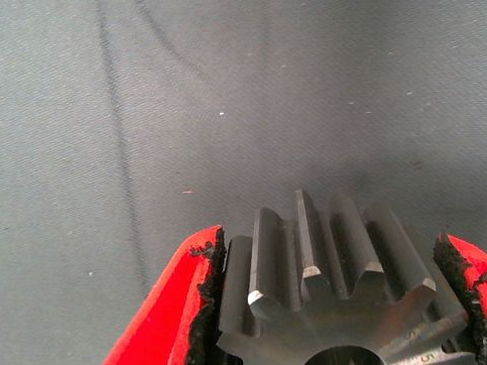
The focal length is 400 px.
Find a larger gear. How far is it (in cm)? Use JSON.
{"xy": [335, 301], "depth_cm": 6.6}
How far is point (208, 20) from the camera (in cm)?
11.1
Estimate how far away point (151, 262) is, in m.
0.14
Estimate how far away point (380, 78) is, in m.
0.12
